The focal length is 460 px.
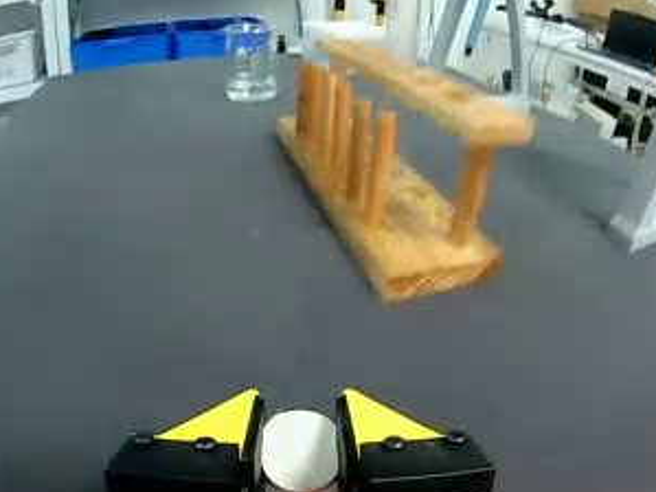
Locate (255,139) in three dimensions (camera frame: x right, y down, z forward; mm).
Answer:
(-64, -94, 399)

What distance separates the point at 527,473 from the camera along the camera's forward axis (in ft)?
0.459

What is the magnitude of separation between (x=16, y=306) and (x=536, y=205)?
0.338 meters

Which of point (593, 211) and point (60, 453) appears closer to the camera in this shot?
point (60, 453)

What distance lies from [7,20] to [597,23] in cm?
373.6

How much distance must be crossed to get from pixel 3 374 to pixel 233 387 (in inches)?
4.06

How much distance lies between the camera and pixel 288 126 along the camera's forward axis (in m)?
0.384

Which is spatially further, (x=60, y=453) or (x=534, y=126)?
(x=534, y=126)

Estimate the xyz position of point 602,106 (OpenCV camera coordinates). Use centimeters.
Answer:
(201.2, -98.7, 284.0)

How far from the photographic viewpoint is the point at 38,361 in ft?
0.550

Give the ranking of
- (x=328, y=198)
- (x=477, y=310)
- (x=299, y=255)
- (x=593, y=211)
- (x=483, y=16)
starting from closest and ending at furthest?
(x=477, y=310) < (x=299, y=255) < (x=328, y=198) < (x=593, y=211) < (x=483, y=16)

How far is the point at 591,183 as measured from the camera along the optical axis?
35.6cm

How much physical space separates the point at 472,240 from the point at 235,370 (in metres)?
0.139

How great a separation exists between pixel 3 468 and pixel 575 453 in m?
0.211

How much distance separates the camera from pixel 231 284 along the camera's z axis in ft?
0.735

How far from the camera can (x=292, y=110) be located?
18.78 inches

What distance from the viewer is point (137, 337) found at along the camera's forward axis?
188 mm

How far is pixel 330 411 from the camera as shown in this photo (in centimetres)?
16.4

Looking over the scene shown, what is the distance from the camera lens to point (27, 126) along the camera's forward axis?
427 millimetres

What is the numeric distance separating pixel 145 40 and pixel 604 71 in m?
1.909

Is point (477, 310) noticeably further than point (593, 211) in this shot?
No

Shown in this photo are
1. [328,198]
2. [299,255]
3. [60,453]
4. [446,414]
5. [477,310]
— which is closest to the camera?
[60,453]

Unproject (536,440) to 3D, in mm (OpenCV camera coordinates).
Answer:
(79, 73, 151)
